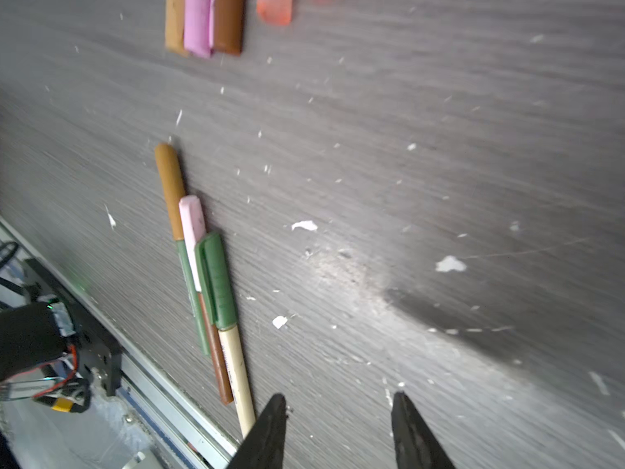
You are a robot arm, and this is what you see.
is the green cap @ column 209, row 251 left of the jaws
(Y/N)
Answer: Y
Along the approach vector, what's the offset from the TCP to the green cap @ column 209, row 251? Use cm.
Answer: The axial distance from the jaws to the green cap @ column 209, row 251 is 9 cm.
